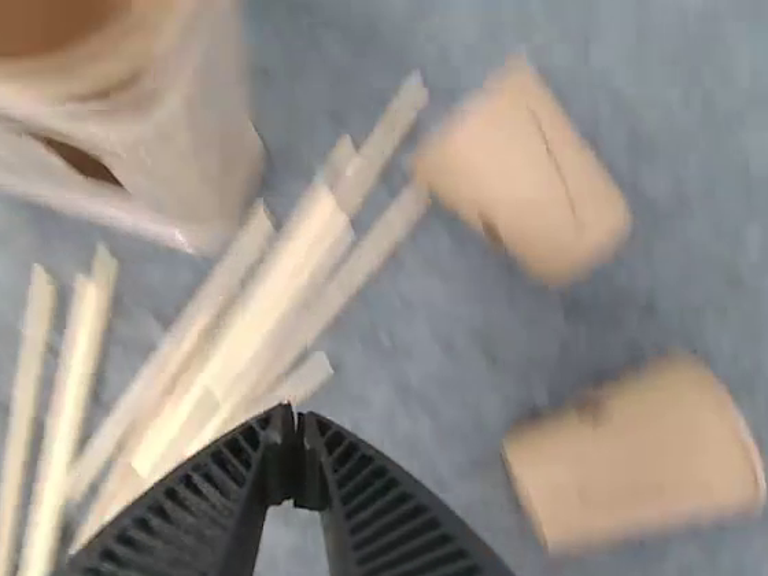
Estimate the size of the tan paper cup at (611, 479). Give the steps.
Actual span ≈ 9.1 cm
Opposite edges: (530, 518), (742, 418)
Apparent span = sqrt((742 - 530)^2 + (518 - 418)^2) = 234 px
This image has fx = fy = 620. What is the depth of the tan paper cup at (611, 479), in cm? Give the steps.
Depth = focal length * actual span / apparent span = 620 * 9.1 / 234 = 24.1 cm
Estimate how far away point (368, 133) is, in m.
0.321
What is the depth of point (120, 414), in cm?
29.9
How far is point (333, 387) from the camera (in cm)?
30.9
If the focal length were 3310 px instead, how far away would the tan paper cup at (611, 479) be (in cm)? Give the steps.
Depth = focal length * actual span / apparent span = 3310 * 9.1 / 234 = 128.7 cm
